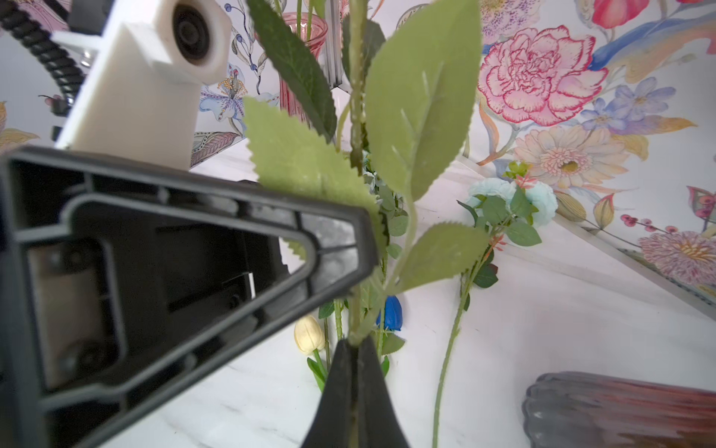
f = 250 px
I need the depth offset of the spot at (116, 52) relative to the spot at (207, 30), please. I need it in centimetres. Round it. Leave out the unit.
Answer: -2
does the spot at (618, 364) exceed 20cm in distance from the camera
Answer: Yes
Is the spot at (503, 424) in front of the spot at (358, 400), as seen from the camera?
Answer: No
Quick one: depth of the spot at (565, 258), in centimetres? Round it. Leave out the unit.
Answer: 37
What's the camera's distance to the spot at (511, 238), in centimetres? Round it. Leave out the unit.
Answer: 34
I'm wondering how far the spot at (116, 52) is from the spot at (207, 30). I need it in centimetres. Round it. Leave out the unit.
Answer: 3
